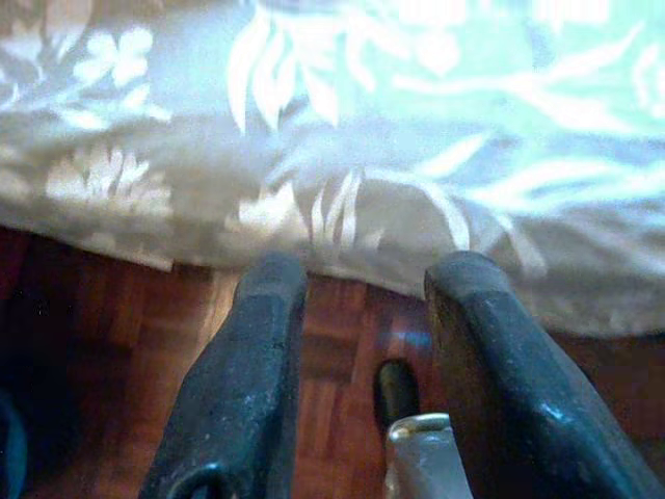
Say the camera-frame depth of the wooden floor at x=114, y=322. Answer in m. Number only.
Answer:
0.781
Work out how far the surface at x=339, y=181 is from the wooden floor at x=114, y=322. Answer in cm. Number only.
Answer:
66.9
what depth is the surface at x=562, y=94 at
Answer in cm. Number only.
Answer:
27.5
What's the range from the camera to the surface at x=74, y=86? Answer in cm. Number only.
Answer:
30.6
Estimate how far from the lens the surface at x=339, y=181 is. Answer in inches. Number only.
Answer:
11.4
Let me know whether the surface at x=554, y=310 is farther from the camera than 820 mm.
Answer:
no
